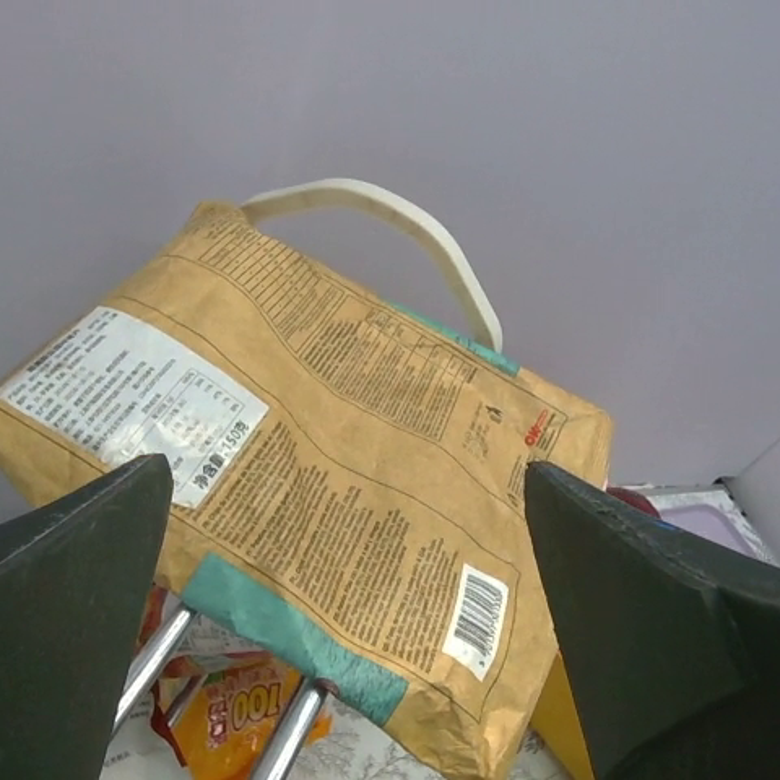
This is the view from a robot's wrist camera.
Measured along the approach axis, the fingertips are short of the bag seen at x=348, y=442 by 0.089 metres.
